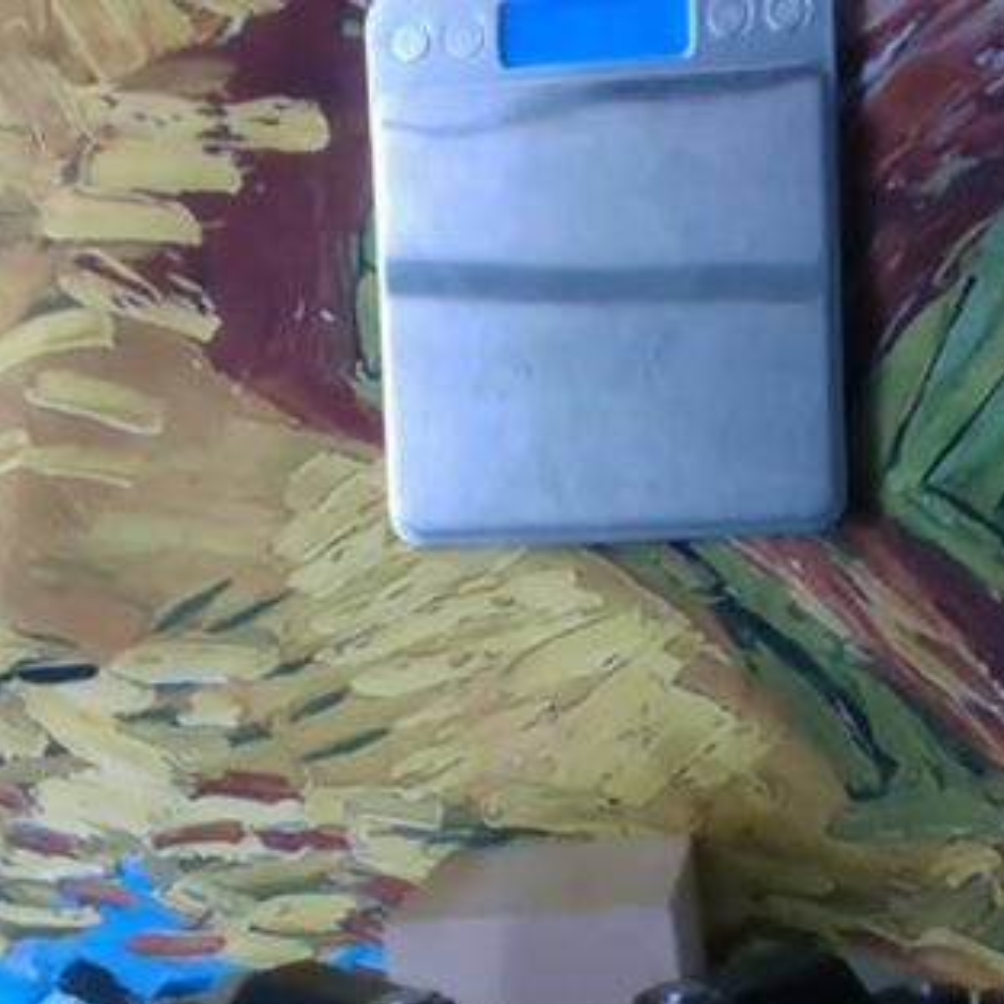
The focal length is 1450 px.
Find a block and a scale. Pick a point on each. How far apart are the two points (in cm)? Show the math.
Block: pixel (550, 925), depth ≈ 27.6 cm
Scale: pixel (607, 129), depth ≈ 31.1 cm
Difference across the image ≈ 16.2 cm
Depth difference = 31.1 − 27.6 = 3.5 cm
Total distance = √(difference across the image² + depth difference²) = √(16.2² + 3.5²) = 16.6 cm
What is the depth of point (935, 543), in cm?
31.6
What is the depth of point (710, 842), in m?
0.327
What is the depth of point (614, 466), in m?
0.314
